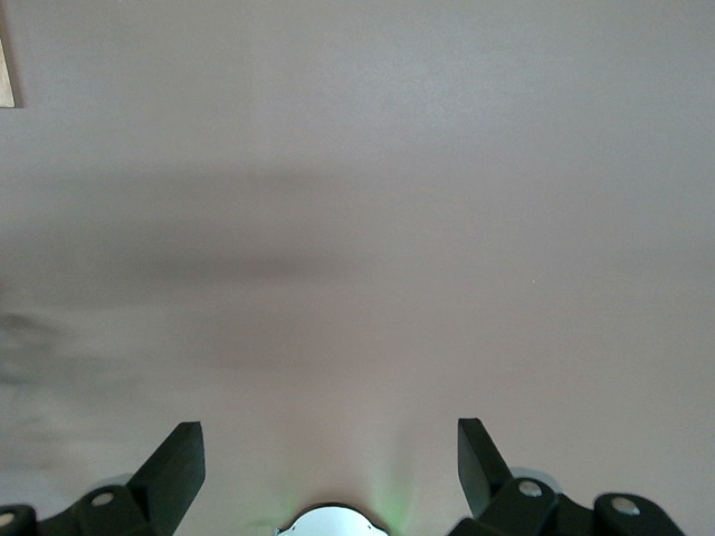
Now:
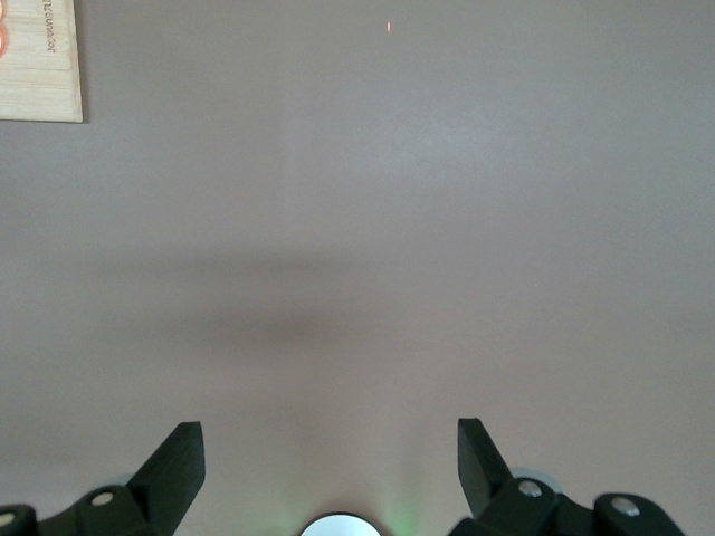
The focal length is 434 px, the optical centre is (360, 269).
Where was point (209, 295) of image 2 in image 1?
[182, 297]
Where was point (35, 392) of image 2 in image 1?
[3, 400]
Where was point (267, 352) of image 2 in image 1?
[249, 354]
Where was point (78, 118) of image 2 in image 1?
[9, 103]
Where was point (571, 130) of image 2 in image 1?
[581, 110]
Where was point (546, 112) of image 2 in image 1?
[554, 90]
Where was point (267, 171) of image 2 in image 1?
[238, 162]
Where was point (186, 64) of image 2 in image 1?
[132, 35]
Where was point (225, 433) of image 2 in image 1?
[210, 433]
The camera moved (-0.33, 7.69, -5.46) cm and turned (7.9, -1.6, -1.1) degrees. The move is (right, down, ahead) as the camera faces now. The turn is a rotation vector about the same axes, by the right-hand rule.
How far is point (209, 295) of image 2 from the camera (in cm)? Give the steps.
Match in image 1: (182, 297)
Lens distortion: small
Corrected for the turn = (182, 297) rotated by (-7.9, 1.6, 1.1) degrees = (192, 354)
Parallax in y = 354 − 295 = 59 px
Pixels from centre = 354 − 269 = 85 px
Depth = (focal length × move down − pixels from centre × move ahead) / parallax = (434 × 7.69 − 85 × (-5.46)) / 59 = (3337.46 − (-464.1)) / 59 = 3801.56 / 59 = 64.4 cm
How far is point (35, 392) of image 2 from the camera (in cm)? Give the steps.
Match in image 1: (3, 400)
Lens distortion: small
Corrected for the turn = (3, 400) rotated by (-7.9, 1.6, 1.1) degrees = (2, 457)
Parallax in y = 457 − 392 = 65 px
Pixels from centre = 457 − 269 = 188 px
Depth = (focal length × move down − pixels from centre × move ahead) / parallax = (434 × 7.69 − 188 × (-5.46)) / 65 = (3337.46 − (-1026.48)) / 65 = 4363.94 / 65 = 67.1 cm
